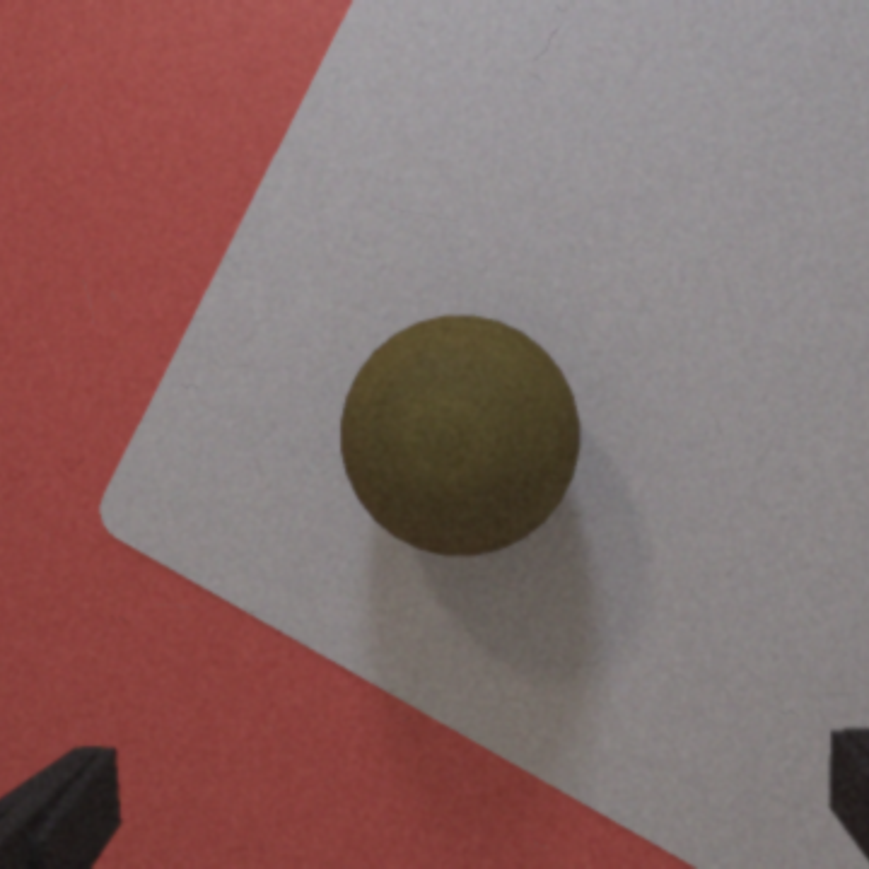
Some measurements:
Relative to the gripper, how far over to the left or right is the point at (307, 348)? In mm, please. Answer: Left by 51 mm
Compared with the jaws, is the point at (710, 150) on the left or the right? Answer: Right
Is the ball at (459, 435) less than 70 mm away from the gripper tips or not? (yes/no) Answer: No
The point at (411, 674): left or right of the hand? Answer: Left
Along the gripper's forward direction, how far do the fingertips have left to the point at (411, 674)? In mm, please. Answer: 165 mm
